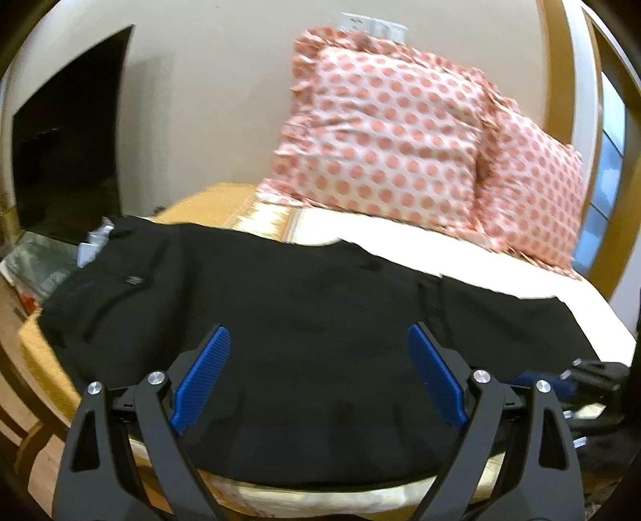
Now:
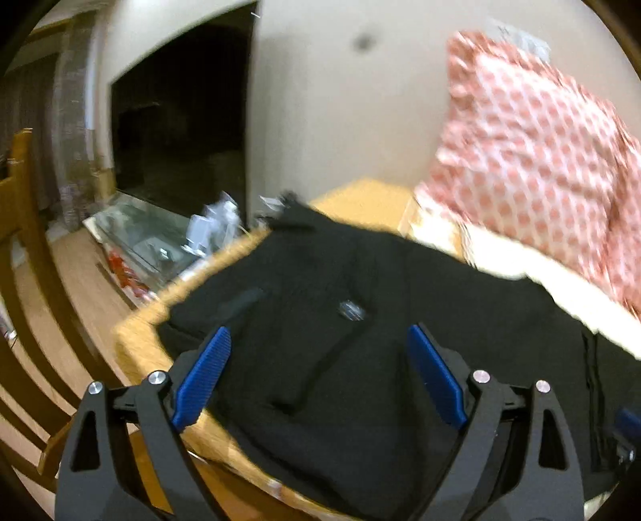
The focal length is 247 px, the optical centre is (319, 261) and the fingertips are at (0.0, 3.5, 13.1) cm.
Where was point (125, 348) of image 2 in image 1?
[29, 353]
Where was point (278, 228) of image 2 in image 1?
[111, 238]
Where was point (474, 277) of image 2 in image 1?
[269, 249]
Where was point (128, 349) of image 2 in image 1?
[32, 354]
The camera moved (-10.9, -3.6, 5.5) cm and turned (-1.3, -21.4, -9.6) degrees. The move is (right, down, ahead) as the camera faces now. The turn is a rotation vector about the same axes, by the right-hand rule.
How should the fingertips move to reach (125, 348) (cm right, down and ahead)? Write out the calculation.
Match in image 1: (29, 353)
Lens distortion: too large to triangulate
Depth by eye ≈ 13.7 cm
Right of the camera ≈ -14.9 cm
Down from the camera ≈ 6.6 cm
Offset = (right, down, depth) - fingertips = (-14.9, 6.6, 13.7) - (0.0, 3.5, 13.1) = (-14.9, 3.1, 0.6) cm
Is that point where the fingertips would close? no
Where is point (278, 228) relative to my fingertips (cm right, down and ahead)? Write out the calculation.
Match in image 1: (111, 238)
Lens distortion: too large to triangulate
Depth by eye ≈ 23.2 cm
Right of the camera ≈ -4.0 cm
Down from the camera ≈ -3.2 cm
Offset = (right, down, depth) - fingertips = (-4.0, -3.2, 23.2) - (0.0, 3.5, 13.1) = (-4.0, -6.7, 10.1) cm
Is that point where the fingertips would close? no
